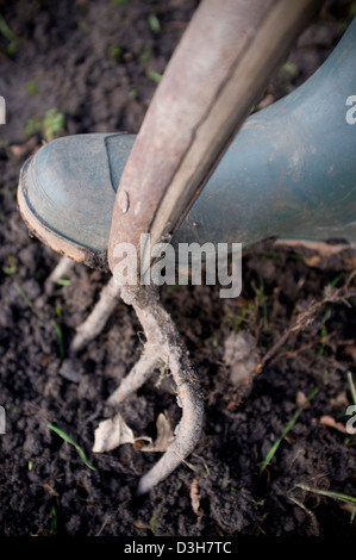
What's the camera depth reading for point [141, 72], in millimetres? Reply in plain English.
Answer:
Relative to the camera, point [141, 72] sits at a depth of 794 mm.
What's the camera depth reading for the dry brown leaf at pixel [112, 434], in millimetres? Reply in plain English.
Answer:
Relative to the camera, the dry brown leaf at pixel [112, 434] sits at a depth of 601 mm.
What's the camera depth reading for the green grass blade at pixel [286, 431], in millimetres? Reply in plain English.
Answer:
Relative to the camera, the green grass blade at pixel [286, 431] sits at a depth of 619 mm.
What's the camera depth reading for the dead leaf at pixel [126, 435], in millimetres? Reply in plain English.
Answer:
Relative to the camera, the dead leaf at pixel [126, 435] sits at a depth of 601 mm.
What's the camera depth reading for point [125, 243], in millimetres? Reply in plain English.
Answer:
Relative to the camera, point [125, 243] sits at a depth of 493 mm.
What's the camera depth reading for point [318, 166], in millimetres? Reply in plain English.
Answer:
Relative to the camera, point [318, 166] sits at a depth of 557 mm.
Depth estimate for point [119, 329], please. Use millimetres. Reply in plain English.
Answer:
Relative to the camera, point [119, 329] sits at a depth of 644 mm.
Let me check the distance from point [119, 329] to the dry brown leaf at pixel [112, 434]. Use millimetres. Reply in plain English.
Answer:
distance from point [119, 329] to the dry brown leaf at pixel [112, 434] is roughly 93 mm
